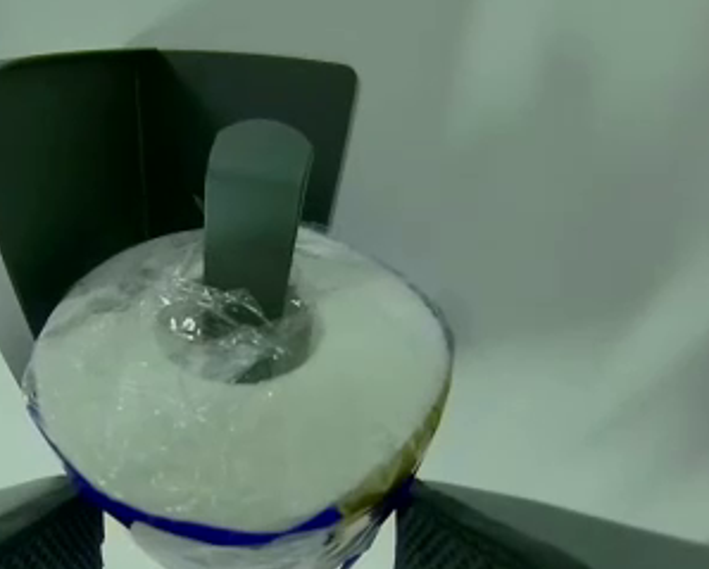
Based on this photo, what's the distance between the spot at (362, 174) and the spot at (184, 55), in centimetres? About 8.2 centimetres, straight-line.
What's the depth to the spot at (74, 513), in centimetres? It's roughly 5.4 centimetres from the lens.
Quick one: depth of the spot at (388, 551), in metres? Its depth is about 0.372 metres.
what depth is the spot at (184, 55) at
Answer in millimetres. Looks like 111 millimetres.
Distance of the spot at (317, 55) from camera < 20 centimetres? yes
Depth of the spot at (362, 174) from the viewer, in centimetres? I'd say 14.1 centimetres.
